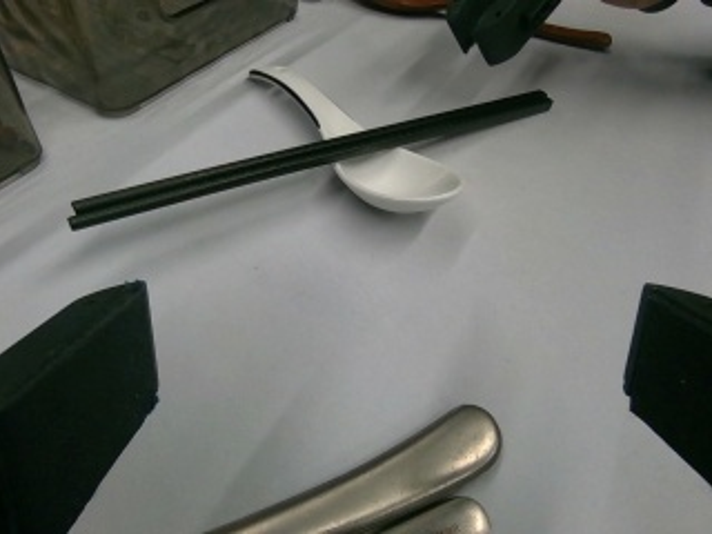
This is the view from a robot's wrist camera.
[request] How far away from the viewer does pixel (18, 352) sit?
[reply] Around 6.1 centimeters.
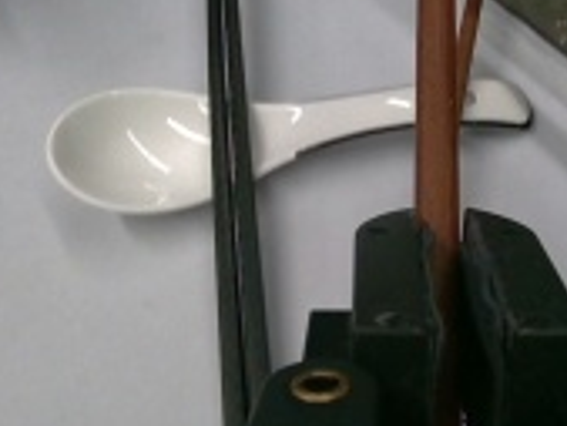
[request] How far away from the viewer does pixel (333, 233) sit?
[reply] Around 19.9 centimeters.
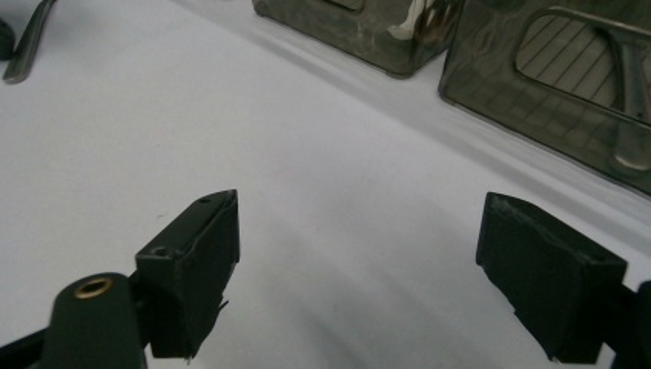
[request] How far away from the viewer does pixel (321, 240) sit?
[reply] Around 14.2 centimeters.
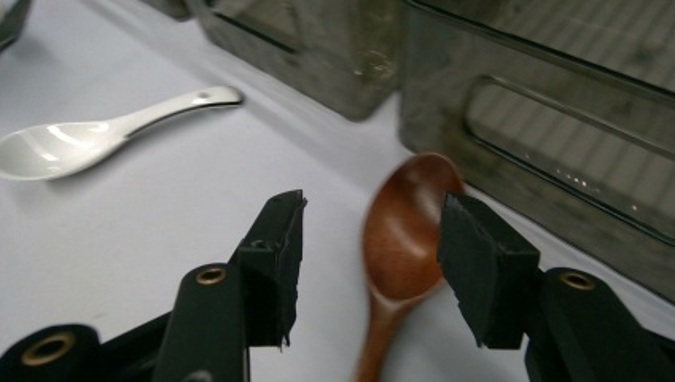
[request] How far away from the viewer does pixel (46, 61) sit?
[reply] Around 26.7 centimeters.
